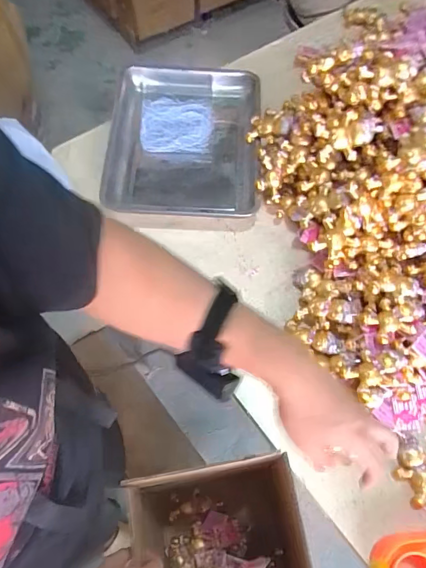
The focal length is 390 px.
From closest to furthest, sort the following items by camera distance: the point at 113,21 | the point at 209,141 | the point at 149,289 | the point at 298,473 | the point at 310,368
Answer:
1. the point at 310,368
2. the point at 149,289
3. the point at 298,473
4. the point at 209,141
5. the point at 113,21

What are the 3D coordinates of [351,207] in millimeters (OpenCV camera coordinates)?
(261, -133, 757)

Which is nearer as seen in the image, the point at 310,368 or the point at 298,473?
the point at 310,368

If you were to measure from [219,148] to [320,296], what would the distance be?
1.480 feet

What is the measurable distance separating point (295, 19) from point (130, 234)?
1.387 meters

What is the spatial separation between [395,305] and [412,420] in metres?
0.213

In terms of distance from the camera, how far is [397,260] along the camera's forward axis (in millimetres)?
780

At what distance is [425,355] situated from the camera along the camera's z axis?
67.7cm

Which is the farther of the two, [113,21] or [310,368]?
[113,21]

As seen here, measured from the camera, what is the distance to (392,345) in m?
0.681

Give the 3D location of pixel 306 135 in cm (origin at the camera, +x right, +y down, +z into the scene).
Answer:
(19.8, -29.1, 87.5)

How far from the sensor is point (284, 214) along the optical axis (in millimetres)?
886

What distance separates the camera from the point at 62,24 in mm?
2240

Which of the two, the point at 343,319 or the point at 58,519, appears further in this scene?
the point at 343,319

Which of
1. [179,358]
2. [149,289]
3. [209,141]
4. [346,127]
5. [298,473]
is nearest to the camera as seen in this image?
[149,289]

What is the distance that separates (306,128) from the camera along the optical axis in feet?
2.863

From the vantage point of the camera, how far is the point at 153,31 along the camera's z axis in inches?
89.77

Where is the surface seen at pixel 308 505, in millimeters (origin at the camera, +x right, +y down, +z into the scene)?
(329, 765, 1198)

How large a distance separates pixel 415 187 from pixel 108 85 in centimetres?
169.7

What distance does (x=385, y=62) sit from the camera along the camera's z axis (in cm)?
79.2

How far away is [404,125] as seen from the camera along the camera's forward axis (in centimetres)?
78.2

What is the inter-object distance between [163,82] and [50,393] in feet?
3.122

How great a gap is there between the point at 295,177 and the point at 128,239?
618 millimetres
